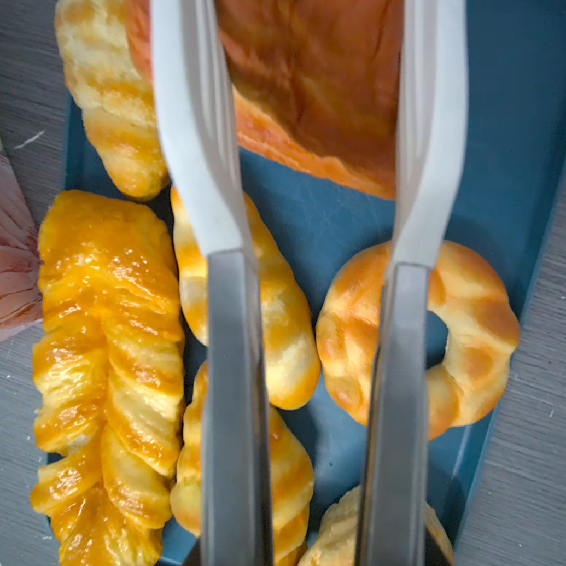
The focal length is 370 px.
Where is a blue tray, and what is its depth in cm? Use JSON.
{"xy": [531, 1], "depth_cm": 18.3}
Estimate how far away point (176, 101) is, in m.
0.065
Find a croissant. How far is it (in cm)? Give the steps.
Position in the image: (108, 354)
Edges: (41, 393), (183, 395)
Apparent size = sqrt((183 - 41)**2 + (395 - 393)**2) = 142 px
Actual size ~ 8.3 cm
Depth = focal length * actual size / apparent size = 370 * 8.3 / 142 = 21.6 cm
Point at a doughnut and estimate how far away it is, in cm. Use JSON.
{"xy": [468, 302], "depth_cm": 18.3}
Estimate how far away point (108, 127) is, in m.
0.181
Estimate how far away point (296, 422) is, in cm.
22.8
